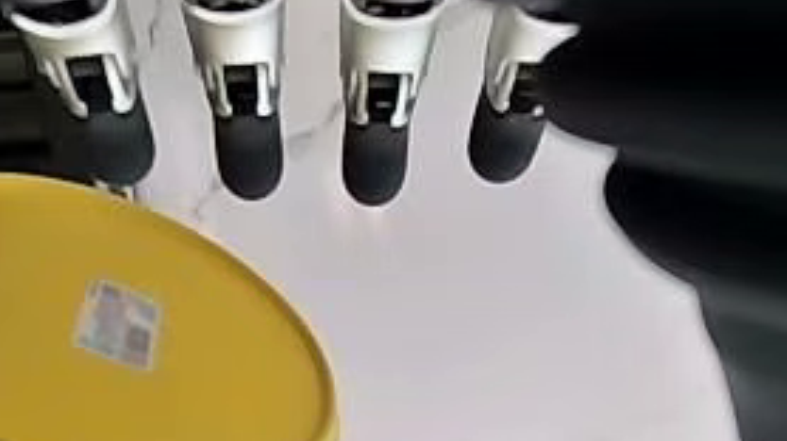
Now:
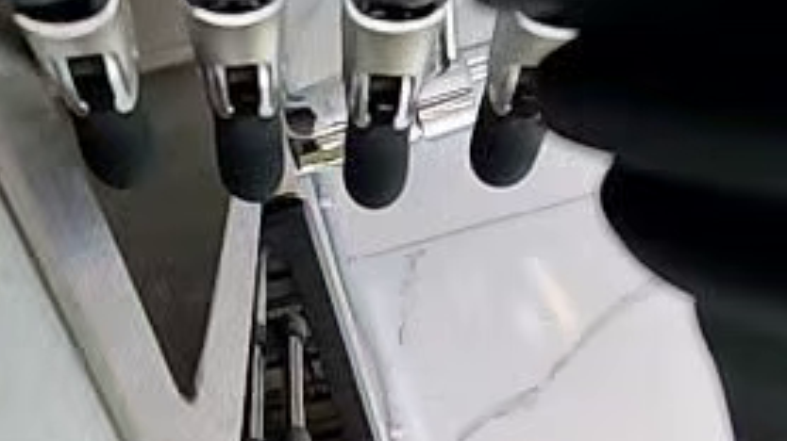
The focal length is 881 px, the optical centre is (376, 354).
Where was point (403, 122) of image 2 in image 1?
on the gripper
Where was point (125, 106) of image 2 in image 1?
on the gripper
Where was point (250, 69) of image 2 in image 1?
on the gripper
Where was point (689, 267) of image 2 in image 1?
on the gripper
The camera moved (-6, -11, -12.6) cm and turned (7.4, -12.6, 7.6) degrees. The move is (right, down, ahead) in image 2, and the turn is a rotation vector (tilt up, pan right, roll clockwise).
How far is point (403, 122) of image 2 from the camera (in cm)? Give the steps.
Same point in image 1: it moves with the camera, so can't triangulate
Depth by eye: about 15.6 cm
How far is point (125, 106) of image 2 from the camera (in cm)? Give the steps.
Same point in image 1: it moves with the camera, so can't triangulate
Depth by eye: about 13.3 cm
